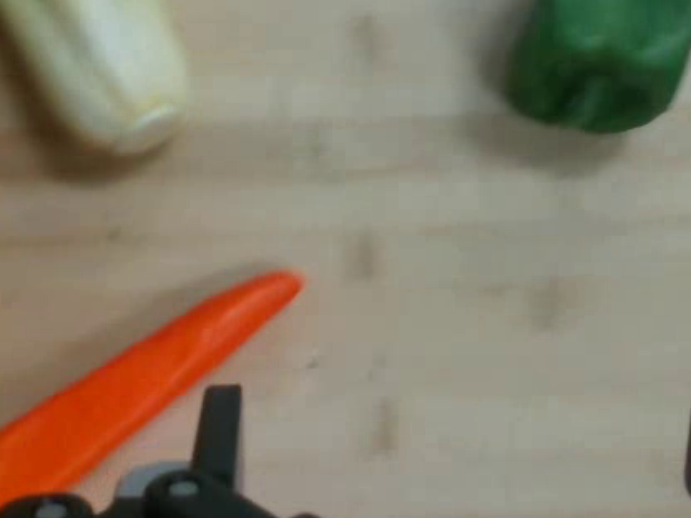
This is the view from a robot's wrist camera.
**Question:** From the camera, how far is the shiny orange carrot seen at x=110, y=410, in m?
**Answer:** That's 0.366 metres.

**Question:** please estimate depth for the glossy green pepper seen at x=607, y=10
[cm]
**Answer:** The depth is 37.7 centimetres.

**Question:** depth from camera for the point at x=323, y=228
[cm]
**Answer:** Roughly 41.8 centimetres from the viewpoint.

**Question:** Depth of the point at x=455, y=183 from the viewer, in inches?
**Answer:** Somewhere near 16.8 inches.

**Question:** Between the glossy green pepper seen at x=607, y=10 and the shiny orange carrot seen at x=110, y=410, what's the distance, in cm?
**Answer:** Somewhere around 23.5 centimetres.

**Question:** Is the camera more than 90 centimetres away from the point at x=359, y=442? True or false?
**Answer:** False.

